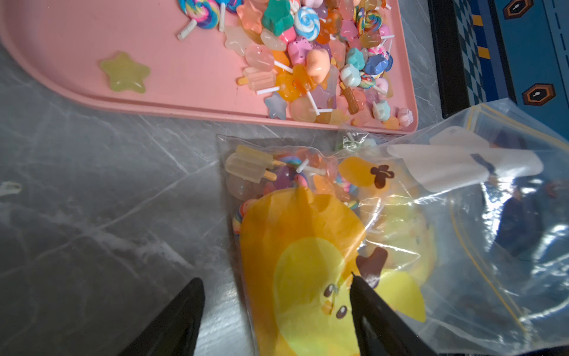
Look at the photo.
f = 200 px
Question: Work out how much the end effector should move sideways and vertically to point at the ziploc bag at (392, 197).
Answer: Right 7.0cm and up 2.1cm.

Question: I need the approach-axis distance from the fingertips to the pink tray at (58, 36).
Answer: 4.9cm.

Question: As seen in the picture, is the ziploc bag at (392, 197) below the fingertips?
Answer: No.

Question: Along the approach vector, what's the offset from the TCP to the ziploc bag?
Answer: 4.1cm.

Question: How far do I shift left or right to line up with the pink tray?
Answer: Left 10.4cm.

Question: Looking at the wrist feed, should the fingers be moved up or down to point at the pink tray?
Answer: Up.

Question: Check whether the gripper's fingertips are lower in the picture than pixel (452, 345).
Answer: No.

